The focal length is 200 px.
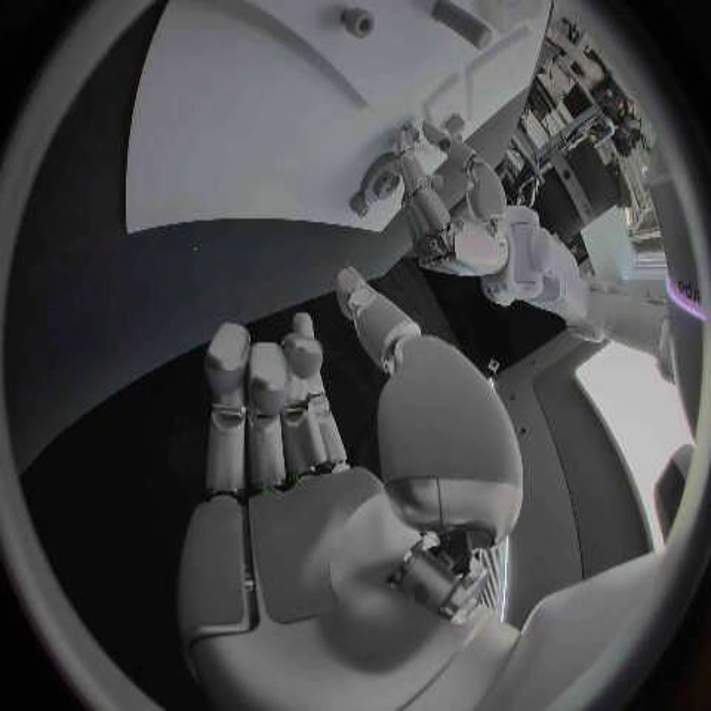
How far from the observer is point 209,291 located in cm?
18.8

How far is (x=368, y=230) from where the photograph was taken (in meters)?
0.37

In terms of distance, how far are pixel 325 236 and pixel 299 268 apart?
60mm

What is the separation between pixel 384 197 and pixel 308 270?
16.4 centimetres

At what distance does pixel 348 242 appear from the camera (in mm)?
355

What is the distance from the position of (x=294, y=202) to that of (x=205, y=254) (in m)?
0.10

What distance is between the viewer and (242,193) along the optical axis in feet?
0.41

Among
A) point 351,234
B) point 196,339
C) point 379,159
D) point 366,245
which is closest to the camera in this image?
point 379,159

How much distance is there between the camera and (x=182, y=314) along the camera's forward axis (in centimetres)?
17.6

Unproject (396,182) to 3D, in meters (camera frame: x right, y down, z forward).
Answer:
(0.061, -0.185, 0.225)

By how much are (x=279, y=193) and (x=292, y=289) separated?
0.673ft

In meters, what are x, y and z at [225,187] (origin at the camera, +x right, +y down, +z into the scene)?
(-0.092, -0.099, 0.109)

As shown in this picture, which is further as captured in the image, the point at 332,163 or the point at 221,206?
the point at 332,163

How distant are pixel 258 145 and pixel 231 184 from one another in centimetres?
3.0

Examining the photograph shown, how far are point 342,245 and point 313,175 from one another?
0.636 ft

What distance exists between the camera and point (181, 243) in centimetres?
11.9

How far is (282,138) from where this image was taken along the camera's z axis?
0.349 feet

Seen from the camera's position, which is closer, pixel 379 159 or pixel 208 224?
pixel 208 224

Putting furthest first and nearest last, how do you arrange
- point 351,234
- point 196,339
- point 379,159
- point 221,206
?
point 351,234 → point 196,339 → point 379,159 → point 221,206

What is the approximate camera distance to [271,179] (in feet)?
0.44

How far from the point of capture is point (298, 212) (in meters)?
0.19

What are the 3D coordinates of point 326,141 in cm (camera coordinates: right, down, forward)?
(-2.0, -14.6, 13.2)

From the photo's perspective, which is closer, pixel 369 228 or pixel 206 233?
pixel 206 233
